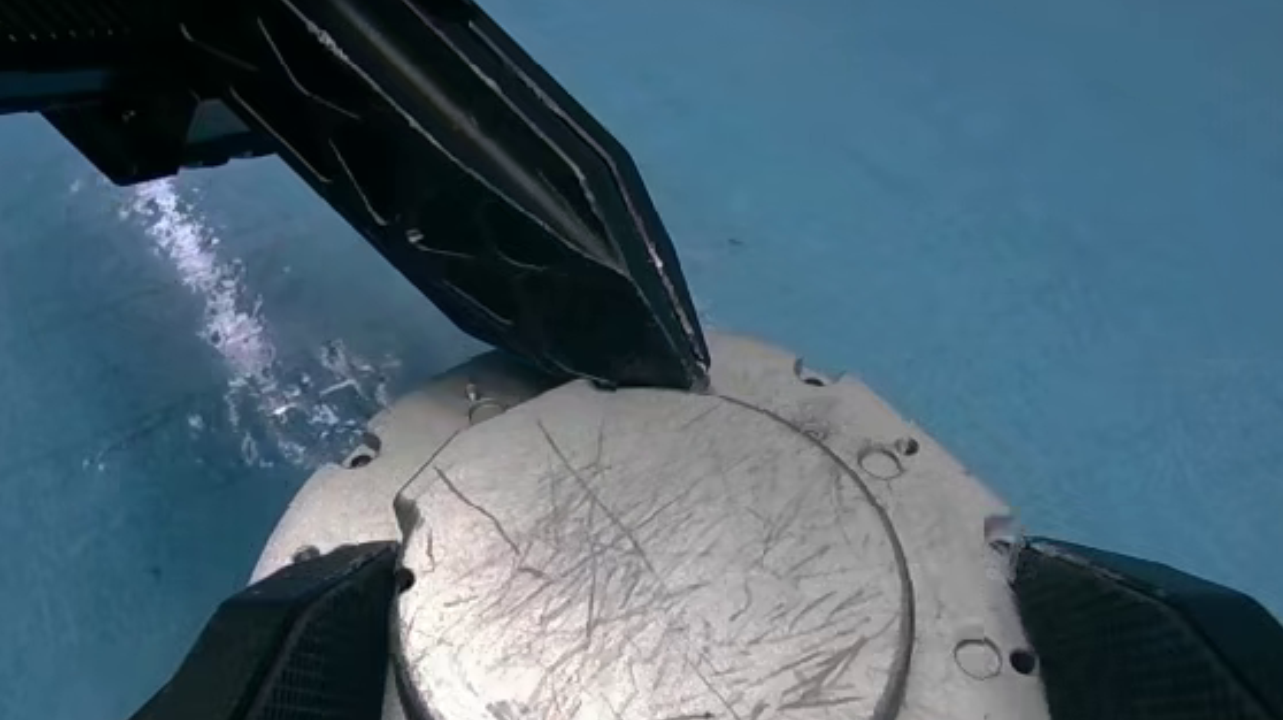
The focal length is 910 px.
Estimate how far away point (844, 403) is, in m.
0.115
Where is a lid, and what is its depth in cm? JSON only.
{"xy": [654, 585], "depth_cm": 9.7}
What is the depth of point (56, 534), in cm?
17.8
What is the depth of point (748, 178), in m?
0.245
